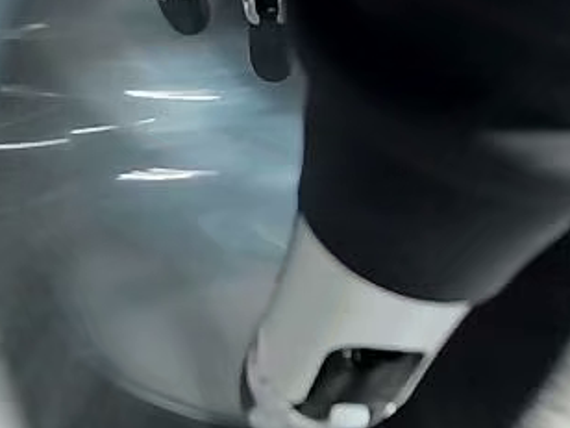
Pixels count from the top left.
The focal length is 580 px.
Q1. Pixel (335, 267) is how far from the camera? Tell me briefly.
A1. Depth: 0.108 metres.

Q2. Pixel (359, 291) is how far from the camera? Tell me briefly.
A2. Depth: 0.110 metres.

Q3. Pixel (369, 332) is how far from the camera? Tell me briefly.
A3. Depth: 0.118 metres.

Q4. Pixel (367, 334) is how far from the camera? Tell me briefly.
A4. Depth: 0.118 metres.

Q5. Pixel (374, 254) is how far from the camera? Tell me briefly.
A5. Depth: 0.102 metres.

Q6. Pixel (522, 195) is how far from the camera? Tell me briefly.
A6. Depth: 0.084 metres.

